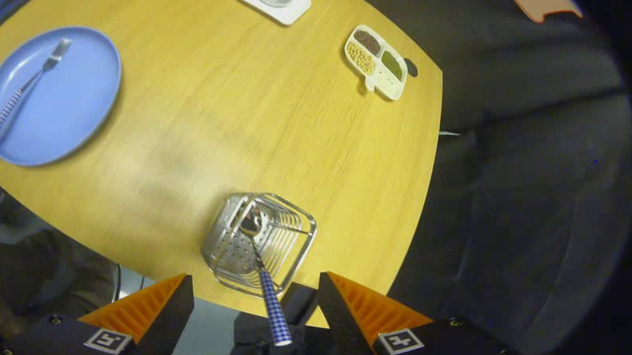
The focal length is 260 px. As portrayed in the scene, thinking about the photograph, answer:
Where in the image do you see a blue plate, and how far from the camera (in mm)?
[66, 105], 183 mm

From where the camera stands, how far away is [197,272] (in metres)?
0.265

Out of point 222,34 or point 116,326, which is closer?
point 116,326

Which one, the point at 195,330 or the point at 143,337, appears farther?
the point at 195,330

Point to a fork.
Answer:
[25, 91]

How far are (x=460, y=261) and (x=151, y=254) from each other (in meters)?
0.708

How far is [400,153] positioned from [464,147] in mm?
361

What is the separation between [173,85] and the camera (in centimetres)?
26.6

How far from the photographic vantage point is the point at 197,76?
0.933 feet

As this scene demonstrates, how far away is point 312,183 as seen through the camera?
0.366m

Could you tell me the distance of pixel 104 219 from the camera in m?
0.210

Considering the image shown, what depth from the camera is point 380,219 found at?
17.15 inches

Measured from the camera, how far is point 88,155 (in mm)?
205

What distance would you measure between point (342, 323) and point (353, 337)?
0.017m

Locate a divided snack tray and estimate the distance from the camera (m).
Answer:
(377, 61), 0.462 m

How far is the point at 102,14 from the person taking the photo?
20.1cm

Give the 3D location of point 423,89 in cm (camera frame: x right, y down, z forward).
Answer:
(27.3, -24.2, 56.8)

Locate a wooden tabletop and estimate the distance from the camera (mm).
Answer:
[224, 105], 303 mm

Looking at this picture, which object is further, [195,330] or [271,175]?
[195,330]

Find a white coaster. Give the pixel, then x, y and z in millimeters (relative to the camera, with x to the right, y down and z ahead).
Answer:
[290, 13], at (-26, -330, 369)

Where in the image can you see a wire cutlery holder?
[261, 244]

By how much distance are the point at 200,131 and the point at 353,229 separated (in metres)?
0.278

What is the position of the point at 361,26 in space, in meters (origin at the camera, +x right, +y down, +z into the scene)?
(0.117, -0.363, 0.461)
